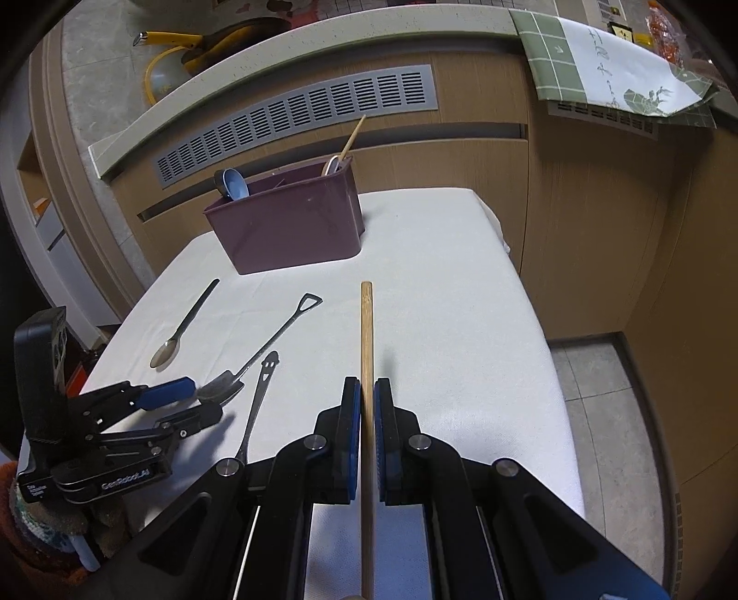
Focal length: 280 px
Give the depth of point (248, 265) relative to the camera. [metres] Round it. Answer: 0.35 m
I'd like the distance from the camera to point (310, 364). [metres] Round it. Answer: 0.23 m
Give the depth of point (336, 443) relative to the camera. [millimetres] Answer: 81 mm
